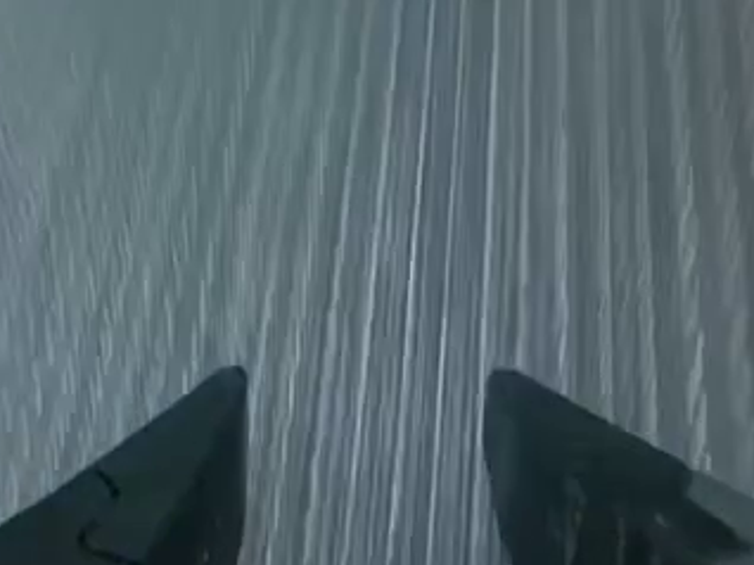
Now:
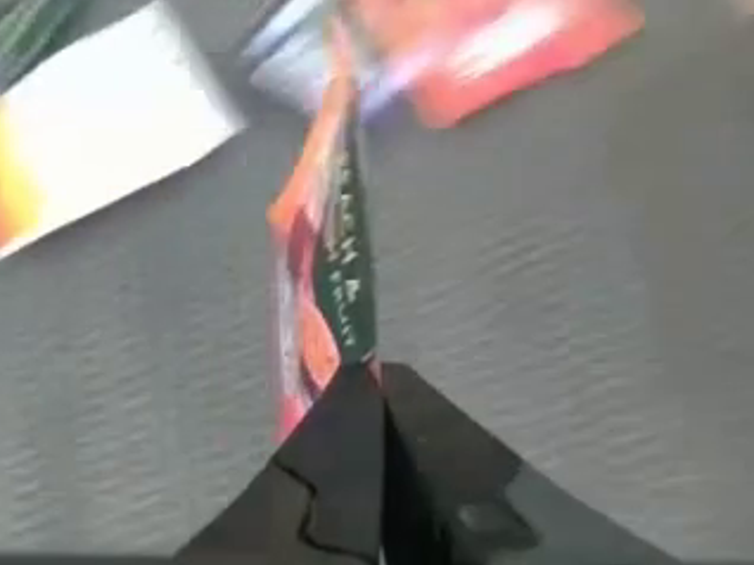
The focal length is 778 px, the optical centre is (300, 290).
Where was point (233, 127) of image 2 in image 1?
out of view
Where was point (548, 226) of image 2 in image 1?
out of view
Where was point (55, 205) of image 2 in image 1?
out of view
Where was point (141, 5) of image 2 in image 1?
out of view
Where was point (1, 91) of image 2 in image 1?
out of view
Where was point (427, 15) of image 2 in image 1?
out of view
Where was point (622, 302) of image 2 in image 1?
out of view
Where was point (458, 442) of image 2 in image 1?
on the gripper
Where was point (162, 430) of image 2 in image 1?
out of view
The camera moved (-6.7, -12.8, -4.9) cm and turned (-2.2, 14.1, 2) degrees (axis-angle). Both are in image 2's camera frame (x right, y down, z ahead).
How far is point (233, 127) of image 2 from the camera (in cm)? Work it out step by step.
Match in image 1: out of view, so can't triangulate
Depth by eye ≈ 27.4 cm
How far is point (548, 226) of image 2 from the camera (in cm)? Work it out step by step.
Match in image 1: out of view, so can't triangulate
Depth by eye ≈ 25.1 cm
